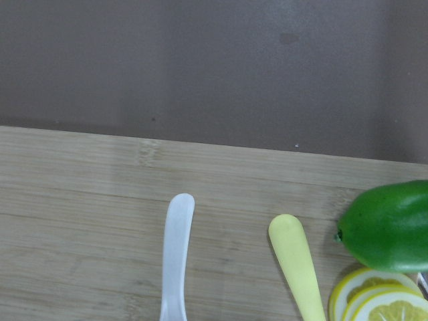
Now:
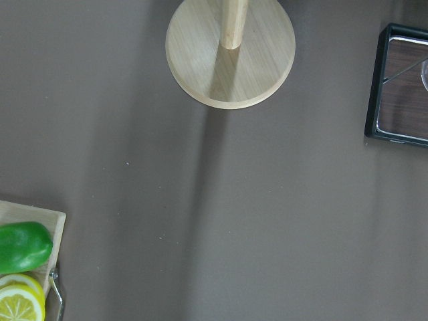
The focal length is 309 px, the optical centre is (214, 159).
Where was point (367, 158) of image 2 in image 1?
out of view
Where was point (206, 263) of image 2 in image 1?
out of view
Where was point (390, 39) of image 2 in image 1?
out of view
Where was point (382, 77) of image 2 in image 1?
out of view
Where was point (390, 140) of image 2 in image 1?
out of view
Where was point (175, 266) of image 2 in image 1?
out of view
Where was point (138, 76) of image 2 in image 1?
out of view
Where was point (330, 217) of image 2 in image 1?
out of view
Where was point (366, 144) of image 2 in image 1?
out of view
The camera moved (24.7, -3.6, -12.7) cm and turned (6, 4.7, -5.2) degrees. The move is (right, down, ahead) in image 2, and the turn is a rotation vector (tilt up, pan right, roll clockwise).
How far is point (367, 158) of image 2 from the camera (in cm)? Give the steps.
In image 1: out of view, so can't triangulate
Depth ≈ 35.3 cm
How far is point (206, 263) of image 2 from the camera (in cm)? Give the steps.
In image 1: out of view, so can't triangulate
Depth ≈ 34.4 cm
